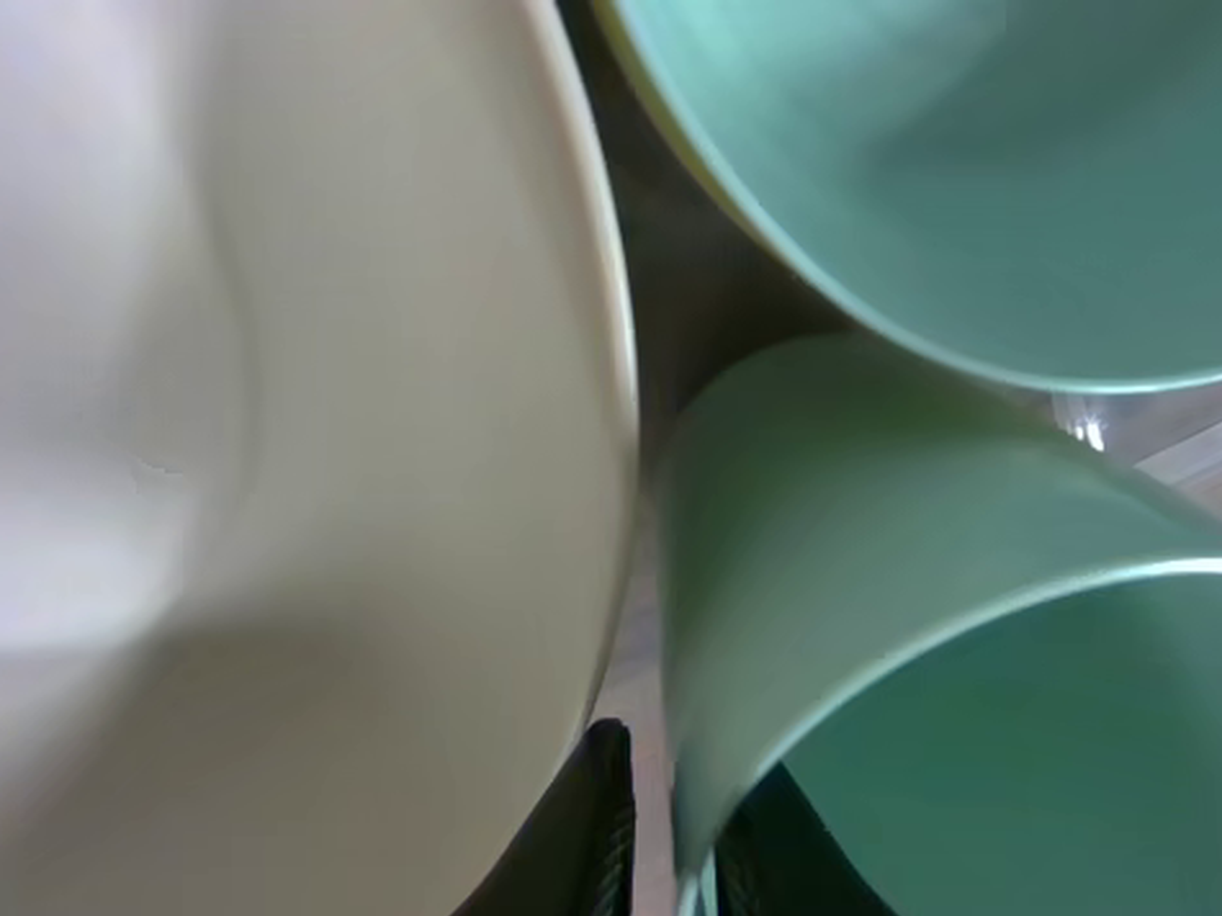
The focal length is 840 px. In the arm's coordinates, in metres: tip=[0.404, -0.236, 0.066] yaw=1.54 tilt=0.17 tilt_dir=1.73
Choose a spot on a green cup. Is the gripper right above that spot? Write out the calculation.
Green cup: pixel (1115, 194)
Where the gripper would land: (621, 529)
Gap right in the image ≈ 0.062 m
Gap up in the image ≈ 0.058 m
Image right, in the arm's axes = (cos(yaw), sin(yaw)) = (cos(1.54), sin(1.54)) = (0.031, 1.000)
Image up, in the arm's axes = (-sin(yaw), cos(yaw)) = (-1.000, 0.031)
Move = gap right × image right + gap up × image up = 0.062 × (0.031, 1.000) + 0.058 × (-1.000, 0.031) = (-0.056, 0.064) m
New position = tip + move = (0.404, -0.236) + (-0.056, 0.064) = (0.348, -0.172) m
Length of the move = √((-0.056)² + 0.064²) = 0.085 m
Lined up (within 0.02 m)? 0.085 ≥ 0.02, so no
